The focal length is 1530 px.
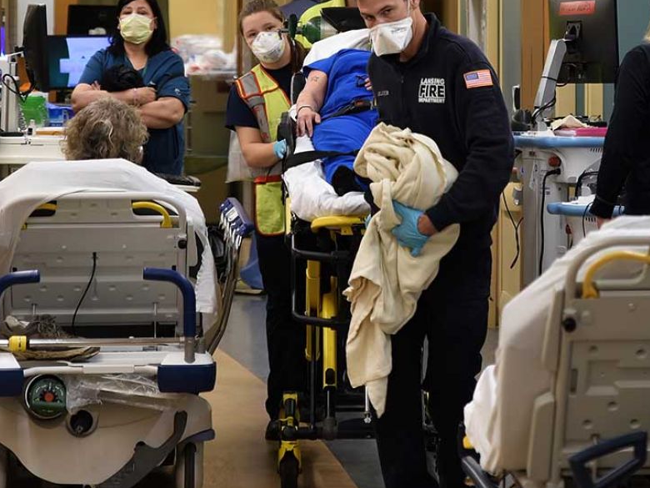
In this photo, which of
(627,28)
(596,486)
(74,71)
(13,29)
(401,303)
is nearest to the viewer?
(596,486)

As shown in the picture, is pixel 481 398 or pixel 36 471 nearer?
pixel 481 398

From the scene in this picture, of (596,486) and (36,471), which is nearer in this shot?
(596,486)

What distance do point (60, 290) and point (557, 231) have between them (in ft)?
8.46

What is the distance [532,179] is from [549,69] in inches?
19.7

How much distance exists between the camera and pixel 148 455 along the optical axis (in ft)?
15.3

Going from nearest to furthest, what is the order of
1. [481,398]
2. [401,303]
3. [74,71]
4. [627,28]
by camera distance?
1. [481,398]
2. [401,303]
3. [627,28]
4. [74,71]

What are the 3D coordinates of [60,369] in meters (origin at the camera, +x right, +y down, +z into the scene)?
(-0.76, 0.36, 4.43)

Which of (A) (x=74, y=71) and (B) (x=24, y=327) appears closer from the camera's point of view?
(B) (x=24, y=327)

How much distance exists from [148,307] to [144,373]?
44cm

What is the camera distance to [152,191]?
474cm

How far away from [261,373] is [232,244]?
2.20 m

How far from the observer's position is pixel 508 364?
9.22 feet

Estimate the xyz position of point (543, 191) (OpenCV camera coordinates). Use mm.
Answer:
(917, -220, 6377)

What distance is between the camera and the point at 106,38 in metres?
9.09

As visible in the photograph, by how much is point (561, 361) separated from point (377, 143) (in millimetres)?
1448

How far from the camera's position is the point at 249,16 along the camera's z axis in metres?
5.61

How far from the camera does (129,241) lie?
481 centimetres

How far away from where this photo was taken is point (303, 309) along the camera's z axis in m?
5.17

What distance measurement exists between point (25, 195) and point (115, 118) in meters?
0.52

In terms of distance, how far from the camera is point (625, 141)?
4948 millimetres

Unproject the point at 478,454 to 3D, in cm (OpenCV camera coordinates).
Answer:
(32, 44, 319)

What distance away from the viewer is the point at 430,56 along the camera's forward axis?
4127 millimetres
